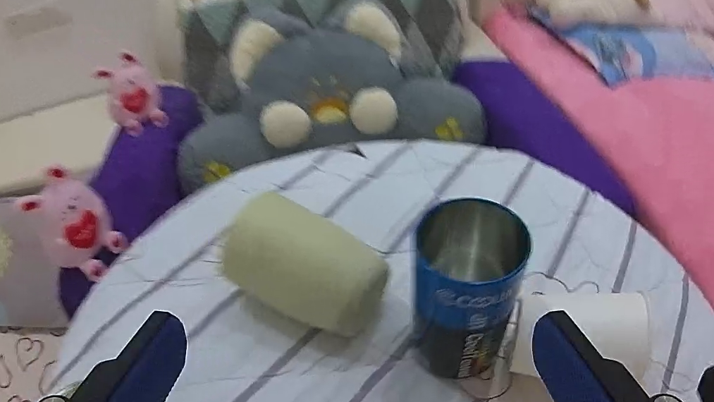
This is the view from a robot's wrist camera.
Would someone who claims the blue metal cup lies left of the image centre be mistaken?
Yes.

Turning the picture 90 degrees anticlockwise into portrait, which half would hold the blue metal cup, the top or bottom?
Top.

